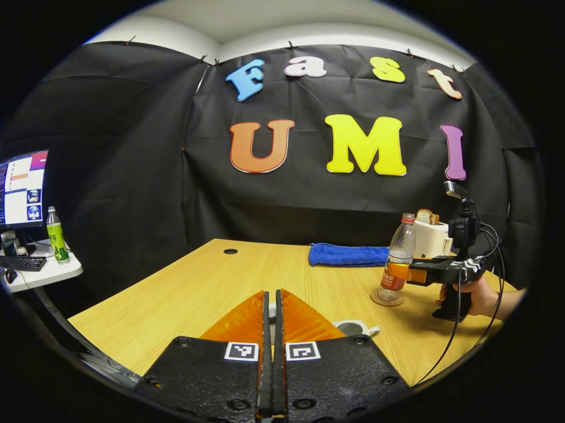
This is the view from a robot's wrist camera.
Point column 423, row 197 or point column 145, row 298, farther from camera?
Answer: Point column 423, row 197.
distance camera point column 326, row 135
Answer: 0.71 m.
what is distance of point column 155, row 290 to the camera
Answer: 0.32 m.
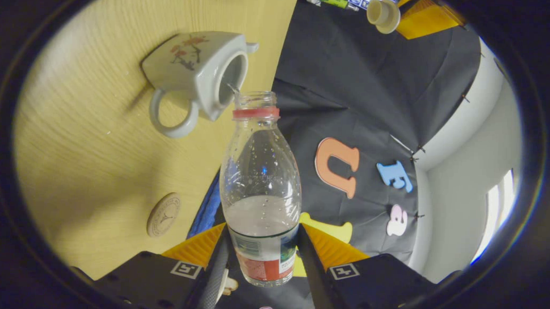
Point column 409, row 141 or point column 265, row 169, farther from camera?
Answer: Point column 409, row 141.
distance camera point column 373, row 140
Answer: 1.03 m.
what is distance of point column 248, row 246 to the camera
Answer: 0.11 m.
